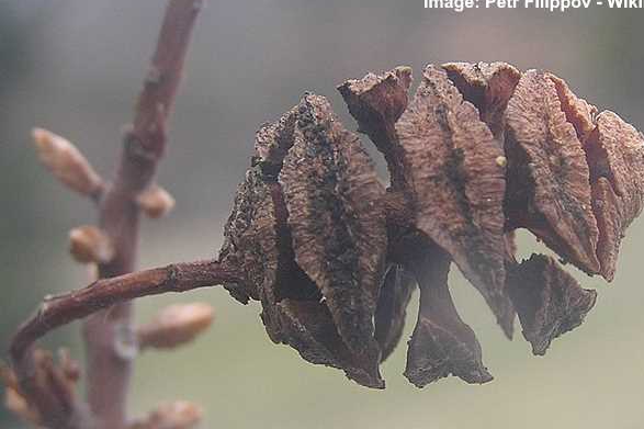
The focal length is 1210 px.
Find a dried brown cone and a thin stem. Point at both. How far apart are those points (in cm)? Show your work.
Dried brown cone: at (431, 214), depth ~ 5.5 cm
Thin stem: at (100, 302), depth ~ 5.7 cm
Gap in the image plane ~ 1.6 cm
Depth gap = 5.7 - 5.5 = 0.2 cm
Straight-line distance = sqrt(gap in the image plane**2 + depth gap**2) = sqrt(1.6**2 + 0.2**2) = 1.6 cm
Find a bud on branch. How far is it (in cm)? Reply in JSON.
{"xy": [176, 326], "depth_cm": 5.3}
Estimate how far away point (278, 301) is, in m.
0.058
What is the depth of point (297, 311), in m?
0.058
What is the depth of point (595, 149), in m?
0.061
